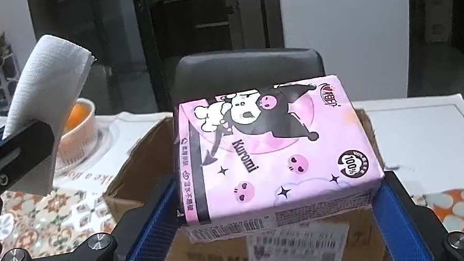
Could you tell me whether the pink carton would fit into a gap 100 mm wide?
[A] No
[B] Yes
[B] Yes
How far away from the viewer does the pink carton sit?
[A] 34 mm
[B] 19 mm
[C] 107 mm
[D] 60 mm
[C] 107 mm
